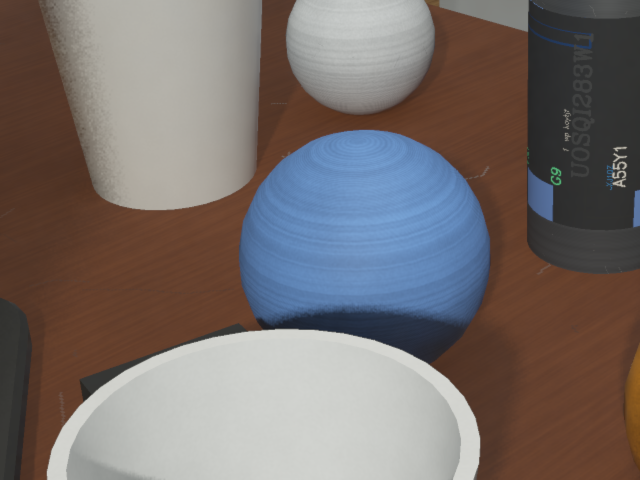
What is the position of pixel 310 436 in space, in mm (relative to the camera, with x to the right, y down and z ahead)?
(-2, 36, 256)

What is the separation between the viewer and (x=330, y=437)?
25.5 cm

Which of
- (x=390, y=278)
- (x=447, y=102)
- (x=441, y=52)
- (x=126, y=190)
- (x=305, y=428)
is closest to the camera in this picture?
(x=305, y=428)

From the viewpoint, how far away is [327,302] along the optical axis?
1.113 feet

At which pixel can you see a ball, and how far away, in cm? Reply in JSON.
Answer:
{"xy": [367, 244], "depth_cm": 33.6}

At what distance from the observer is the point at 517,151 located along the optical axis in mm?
498

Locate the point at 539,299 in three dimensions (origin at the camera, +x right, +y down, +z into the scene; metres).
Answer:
(0.065, 0.017, 0.408)

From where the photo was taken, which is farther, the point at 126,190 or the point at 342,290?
the point at 126,190

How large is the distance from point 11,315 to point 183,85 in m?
0.098

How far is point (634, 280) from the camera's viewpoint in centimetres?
41.4

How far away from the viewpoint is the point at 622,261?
1.367ft

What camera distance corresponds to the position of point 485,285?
1.182ft

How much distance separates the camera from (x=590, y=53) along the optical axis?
386 millimetres

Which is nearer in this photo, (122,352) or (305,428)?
(305,428)

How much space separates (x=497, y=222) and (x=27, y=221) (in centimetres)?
15.9

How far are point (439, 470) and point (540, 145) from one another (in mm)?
194

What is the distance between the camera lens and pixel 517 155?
495mm

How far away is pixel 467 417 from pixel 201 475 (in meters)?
0.057
